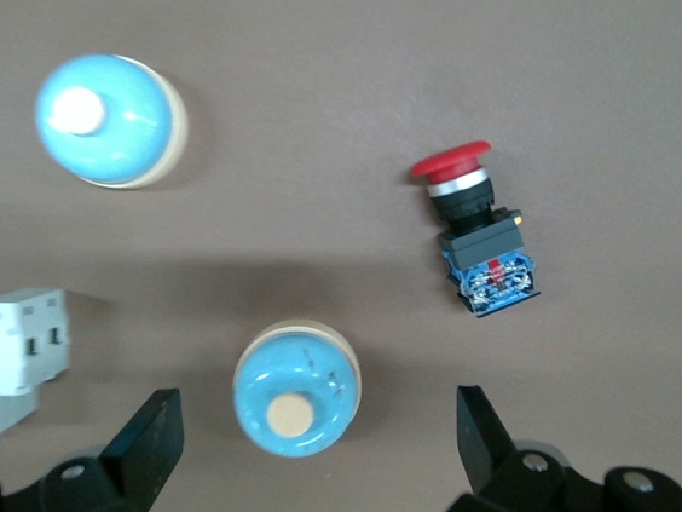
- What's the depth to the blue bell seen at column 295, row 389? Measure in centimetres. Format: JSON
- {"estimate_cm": 20.8}
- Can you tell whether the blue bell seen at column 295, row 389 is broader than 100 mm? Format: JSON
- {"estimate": false}
